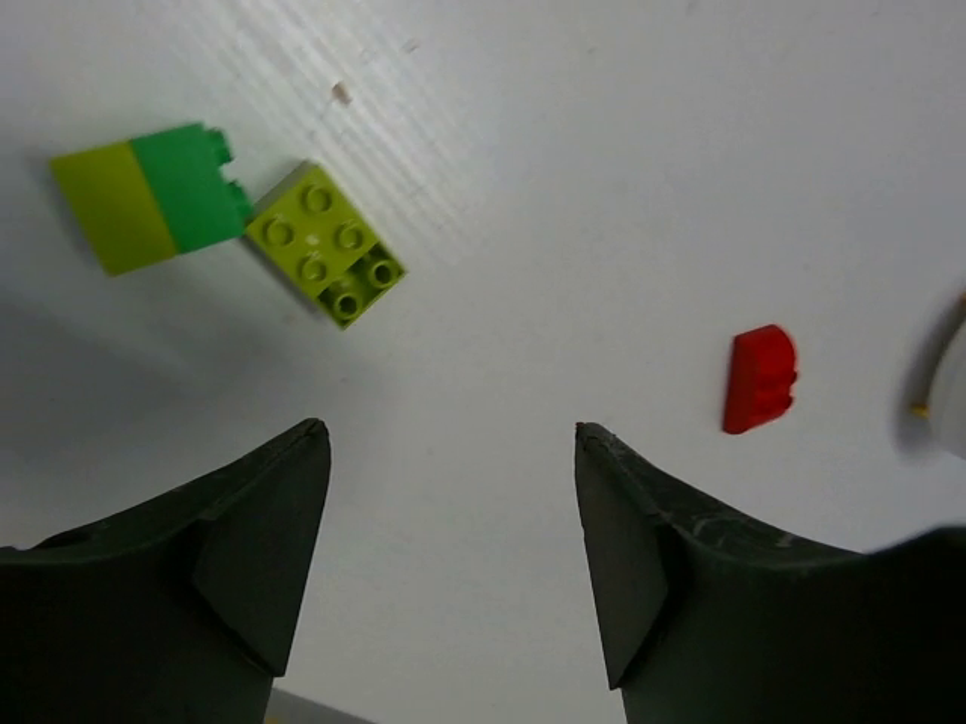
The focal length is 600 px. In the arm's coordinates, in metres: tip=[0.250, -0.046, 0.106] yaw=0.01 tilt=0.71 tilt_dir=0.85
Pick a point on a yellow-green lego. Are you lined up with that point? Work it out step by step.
Yellow-green lego: pixel (101, 181)
Spot straight below the gripper: (337, 331)
Offset right in the image ~ -0.066 m
Offset up in the image ~ 0.060 m
Image right, in the arm's axes = (cos(yaw), sin(yaw)) = (cos(0.01), sin(0.01)) = (1.000, 0.010)
Image up, in the arm's axes = (-sin(yaw), cos(yaw)) = (-0.010, 1.000)
Move = offset right * image right + offset up * image up = -0.066 * (1.000, 0.010) + 0.060 * (-0.010, 1.000) = (-0.067, 0.059) m
Target = tip + move = (0.250, -0.046) + (-0.067, 0.059) = (0.183, 0.013) m
Distance to move = sqrt((-0.067)**2 + 0.059**2) = 0.089 m
Lined up (within 0.02 m)? 0.089 >= 0.02, so no
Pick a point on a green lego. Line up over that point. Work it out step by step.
Green lego: pixel (206, 210)
Spot straight below the gripper: (337, 331)
Offset right in the image ~ -0.042 m
Offset up in the image ~ 0.050 m
Image right, in the arm's axes = (cos(yaw), sin(yaw)) = (cos(0.01), sin(0.01)) = (1.000, 0.010)
Image up, in the arm's axes = (-sin(yaw), cos(yaw)) = (-0.010, 1.000)
Move = offset right * image right + offset up * image up = -0.042 * (1.000, 0.010) + 0.050 * (-0.010, 1.000) = (-0.043, 0.050) m
Target = tip + move = (0.250, -0.046) + (-0.043, 0.050) = (0.207, 0.004) m
Distance to move = sqrt((-0.043)**2 + 0.050**2) = 0.066 m
Lined up to begin with (within 0.02 m)? 0.066 >= 0.02, so no
